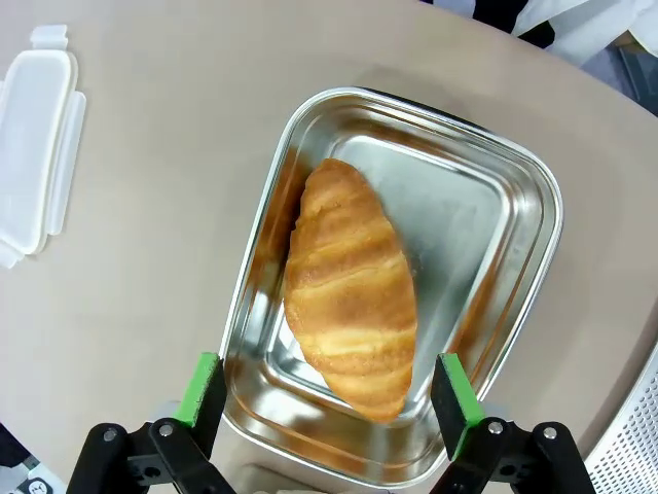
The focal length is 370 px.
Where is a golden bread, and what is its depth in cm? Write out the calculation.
Position in the image: (350, 288)
Opposite edges: (283, 299), (413, 283)
Size in the image = √((413 − 283)² + (299 − 283)²) = 131 px
True size ≈ 6.5 cm
Depth = focal length × true size / size in the image = 370 × 6.5 / 131 = 18.4 cm
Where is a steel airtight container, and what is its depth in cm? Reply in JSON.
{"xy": [514, 196], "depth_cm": 18.0}
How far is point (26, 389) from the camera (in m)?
0.32
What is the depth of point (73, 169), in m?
0.24
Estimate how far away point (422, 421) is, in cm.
20.7
